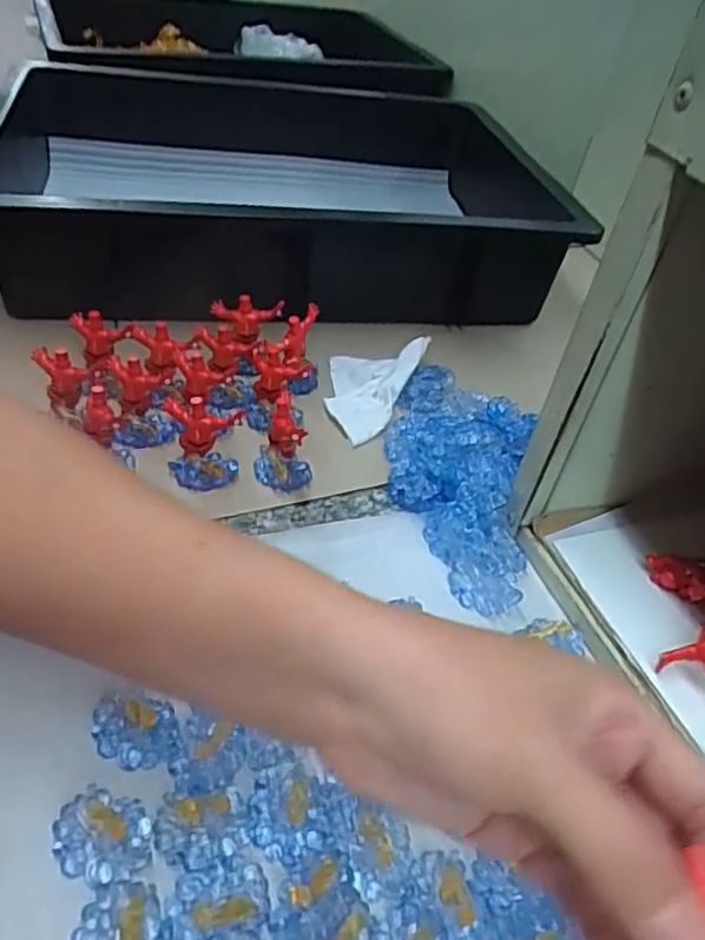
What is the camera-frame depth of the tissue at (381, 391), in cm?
47.3
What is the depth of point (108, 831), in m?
0.253
